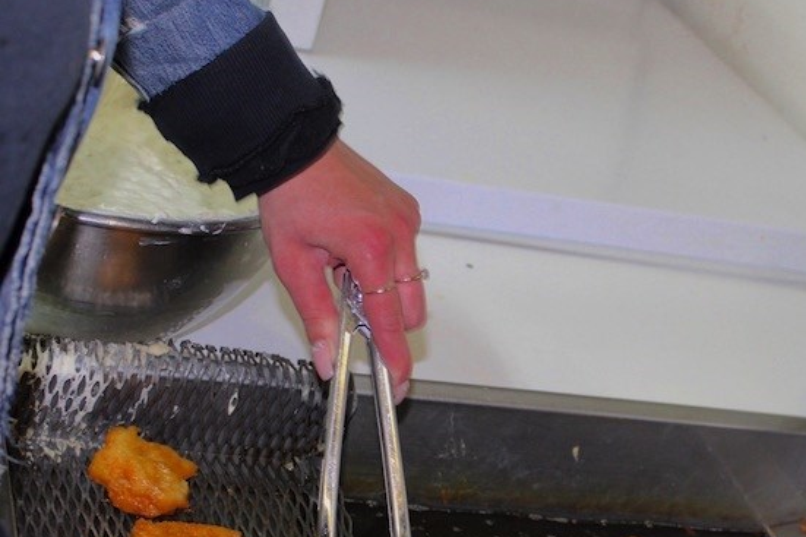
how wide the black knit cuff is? 0.10 m.
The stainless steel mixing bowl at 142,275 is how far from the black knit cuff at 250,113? 0.24 m.
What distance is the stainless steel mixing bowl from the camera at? 1.33 m.
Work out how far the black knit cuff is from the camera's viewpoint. 1.13 m.
